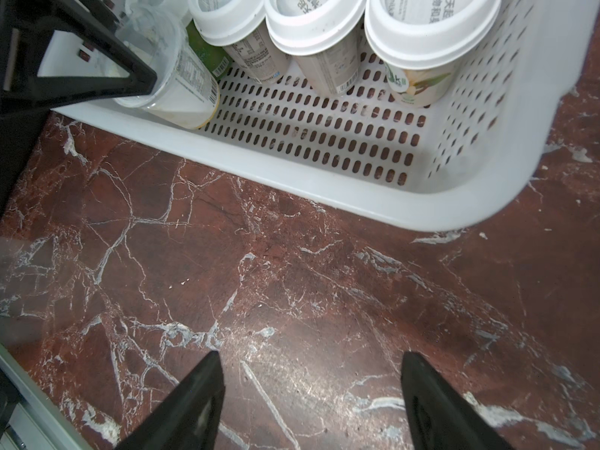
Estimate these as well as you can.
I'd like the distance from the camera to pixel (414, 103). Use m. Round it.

It's 0.20 meters away.

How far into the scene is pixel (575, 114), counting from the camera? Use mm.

169 millimeters.

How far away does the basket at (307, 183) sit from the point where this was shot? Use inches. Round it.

4 inches, roughly.

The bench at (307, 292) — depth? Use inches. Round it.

Looks like 8 inches.

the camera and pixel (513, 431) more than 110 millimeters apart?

Yes

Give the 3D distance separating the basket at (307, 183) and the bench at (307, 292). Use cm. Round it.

Somewhere around 12 centimeters.

